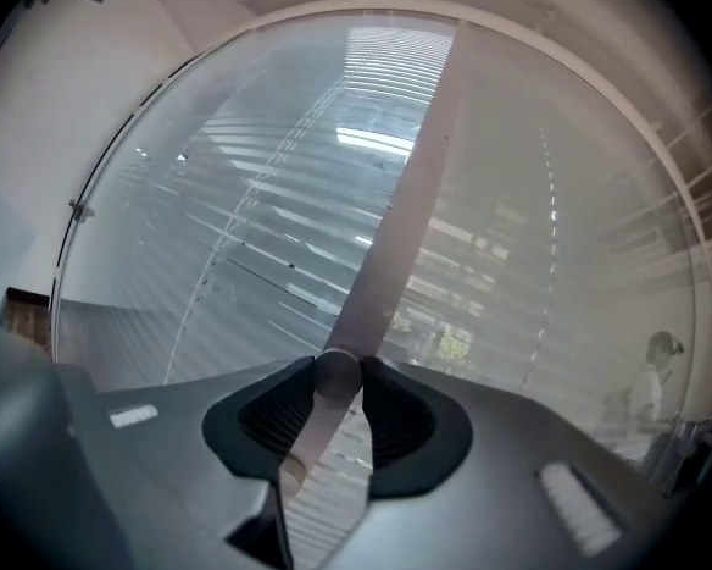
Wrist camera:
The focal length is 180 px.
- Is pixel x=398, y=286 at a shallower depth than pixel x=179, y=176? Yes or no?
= yes
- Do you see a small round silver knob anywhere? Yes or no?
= yes
